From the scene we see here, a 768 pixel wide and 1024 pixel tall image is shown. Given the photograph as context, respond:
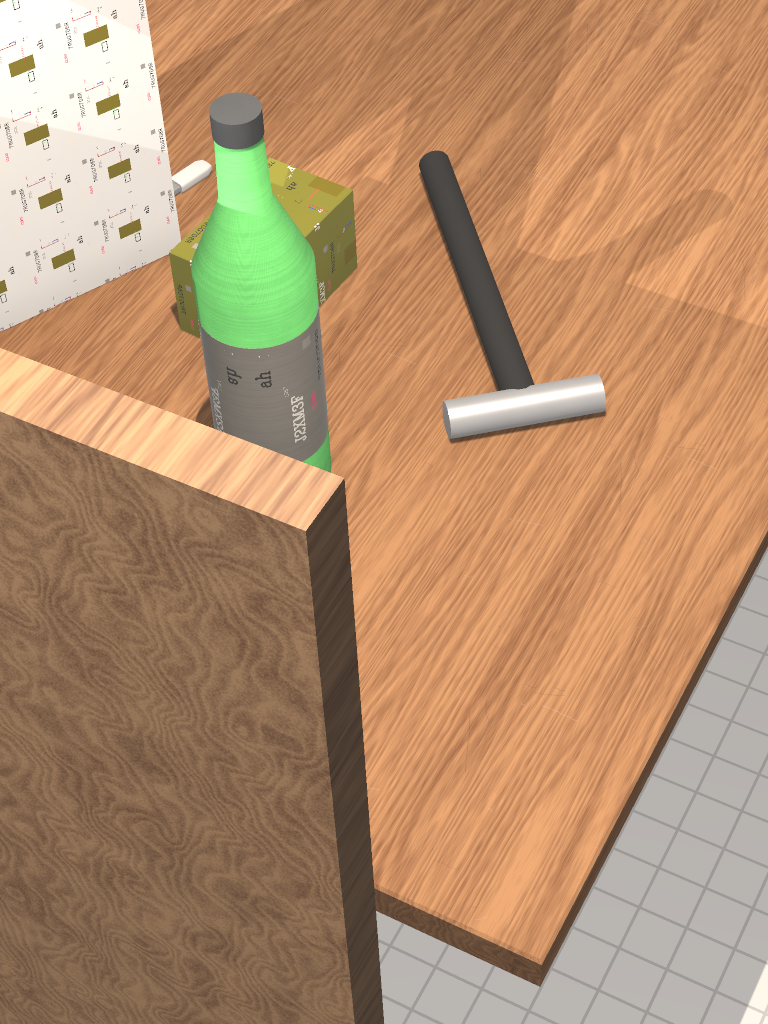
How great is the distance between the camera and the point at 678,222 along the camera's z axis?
1429 millimetres

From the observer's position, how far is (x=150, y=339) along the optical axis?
1.362 metres

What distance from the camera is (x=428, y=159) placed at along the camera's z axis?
1.452 meters

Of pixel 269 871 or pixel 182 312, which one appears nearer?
pixel 269 871

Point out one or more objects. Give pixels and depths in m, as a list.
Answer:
- bottle [258,300]: 1.107 m

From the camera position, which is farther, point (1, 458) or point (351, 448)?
point (351, 448)

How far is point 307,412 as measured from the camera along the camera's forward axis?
47.01 inches

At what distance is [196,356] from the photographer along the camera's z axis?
1.349 metres

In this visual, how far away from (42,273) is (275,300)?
0.315m

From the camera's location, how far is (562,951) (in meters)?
1.854

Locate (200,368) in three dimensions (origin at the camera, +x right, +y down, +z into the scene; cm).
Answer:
(-13.3, -10.4, 134.0)

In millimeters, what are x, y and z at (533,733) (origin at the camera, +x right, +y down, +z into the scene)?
(91, 134, 1123)

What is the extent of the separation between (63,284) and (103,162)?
0.103m

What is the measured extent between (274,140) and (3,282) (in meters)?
0.287

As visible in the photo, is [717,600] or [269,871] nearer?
[269,871]

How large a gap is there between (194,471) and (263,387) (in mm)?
688

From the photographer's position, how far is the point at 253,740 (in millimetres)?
554

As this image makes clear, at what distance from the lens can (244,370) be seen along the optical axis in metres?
1.151
